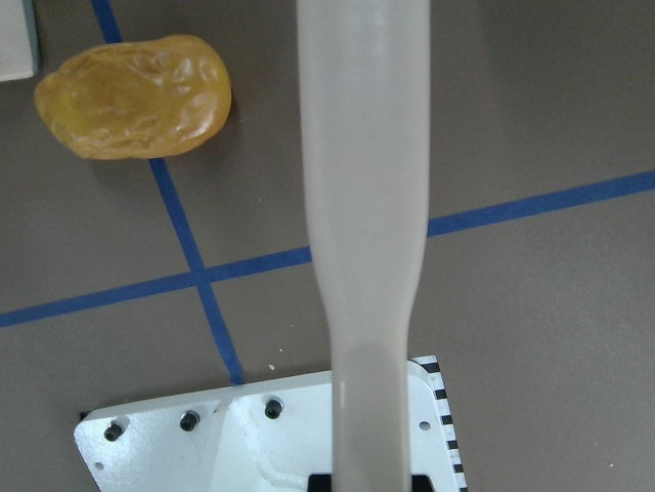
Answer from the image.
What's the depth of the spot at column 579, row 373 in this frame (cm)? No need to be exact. 28 cm or so.
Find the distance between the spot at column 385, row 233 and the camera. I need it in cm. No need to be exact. About 12 cm.
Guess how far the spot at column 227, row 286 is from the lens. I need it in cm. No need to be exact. Approximately 30 cm.
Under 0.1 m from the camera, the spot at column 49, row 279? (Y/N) N
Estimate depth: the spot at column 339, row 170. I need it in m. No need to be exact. That's 0.12 m.
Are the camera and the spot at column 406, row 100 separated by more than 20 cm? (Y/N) N
